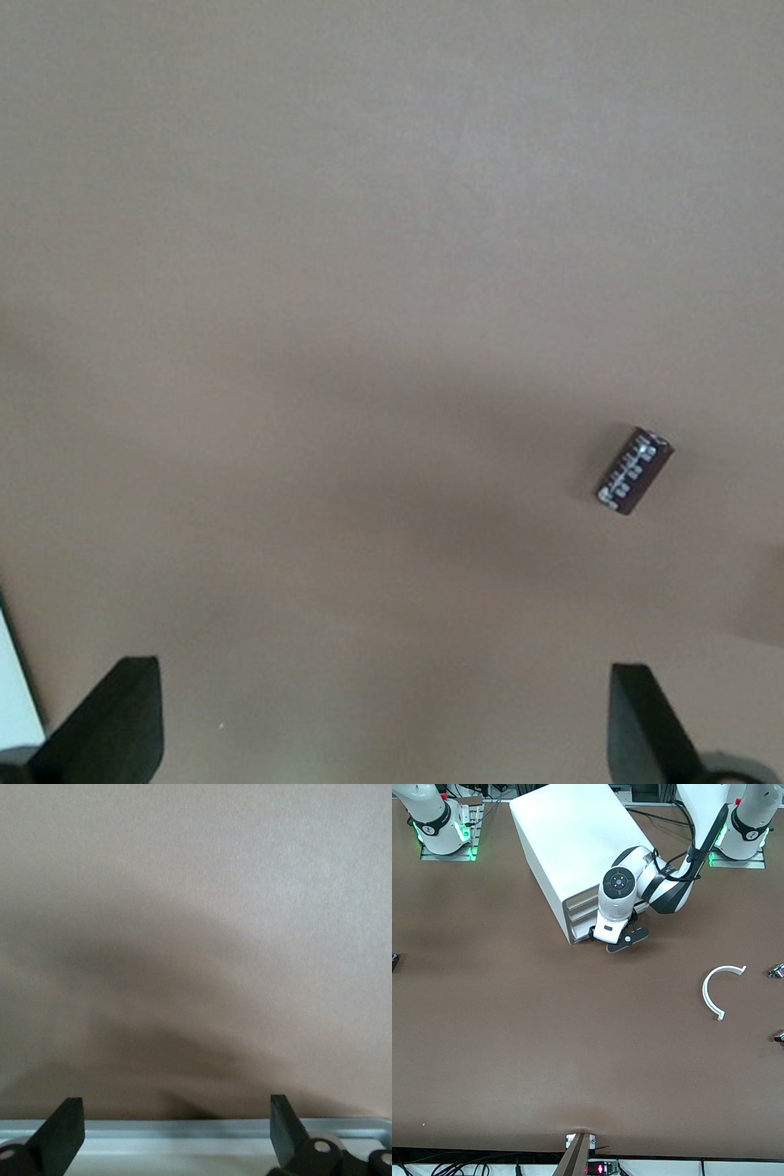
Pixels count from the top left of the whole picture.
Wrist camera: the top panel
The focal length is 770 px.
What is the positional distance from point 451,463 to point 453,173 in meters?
0.216

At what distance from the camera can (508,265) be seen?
21.84 inches

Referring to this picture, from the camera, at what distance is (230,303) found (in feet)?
1.939

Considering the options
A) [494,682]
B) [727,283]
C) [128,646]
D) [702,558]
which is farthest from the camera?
[128,646]

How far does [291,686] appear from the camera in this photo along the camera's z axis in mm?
651

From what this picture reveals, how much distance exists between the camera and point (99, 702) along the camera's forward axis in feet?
0.434

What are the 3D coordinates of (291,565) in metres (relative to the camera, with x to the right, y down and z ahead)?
(-0.081, 0.142, 0.628)

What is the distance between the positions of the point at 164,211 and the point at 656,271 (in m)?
0.366

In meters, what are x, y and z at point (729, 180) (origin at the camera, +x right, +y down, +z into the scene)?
(0.237, -0.148, 0.521)

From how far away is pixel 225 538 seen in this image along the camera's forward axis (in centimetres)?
63.2

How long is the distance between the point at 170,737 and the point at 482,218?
519 millimetres

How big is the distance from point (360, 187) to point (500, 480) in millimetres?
244

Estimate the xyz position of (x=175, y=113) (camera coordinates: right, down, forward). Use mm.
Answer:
(-157, -203, 568)

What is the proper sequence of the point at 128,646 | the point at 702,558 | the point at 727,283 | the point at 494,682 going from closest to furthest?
the point at 727,283 < the point at 702,558 < the point at 494,682 < the point at 128,646

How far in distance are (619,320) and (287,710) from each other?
0.427 meters

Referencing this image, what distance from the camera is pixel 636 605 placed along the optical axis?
59.2 cm

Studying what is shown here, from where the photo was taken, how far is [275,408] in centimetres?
60.3

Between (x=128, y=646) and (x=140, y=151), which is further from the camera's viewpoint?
(x=128, y=646)

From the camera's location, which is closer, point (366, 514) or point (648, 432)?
point (648, 432)

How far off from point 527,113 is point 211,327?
28.2 centimetres

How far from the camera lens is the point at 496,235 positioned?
1.810 ft

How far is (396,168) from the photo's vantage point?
0.553m

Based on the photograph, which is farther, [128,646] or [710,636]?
[128,646]
